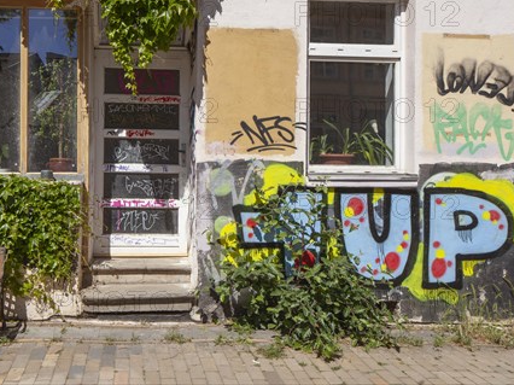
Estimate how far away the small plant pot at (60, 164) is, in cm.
622.7
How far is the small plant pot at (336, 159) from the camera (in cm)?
634.4
